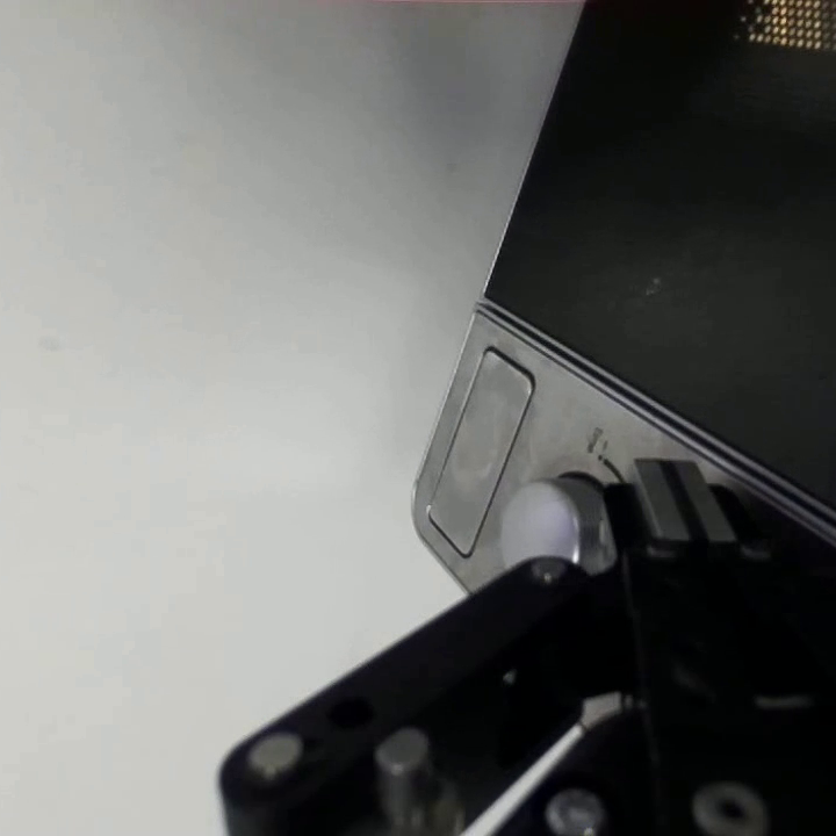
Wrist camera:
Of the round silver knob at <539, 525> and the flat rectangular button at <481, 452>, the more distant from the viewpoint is the flat rectangular button.
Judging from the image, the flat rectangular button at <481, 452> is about 2.3 in long.
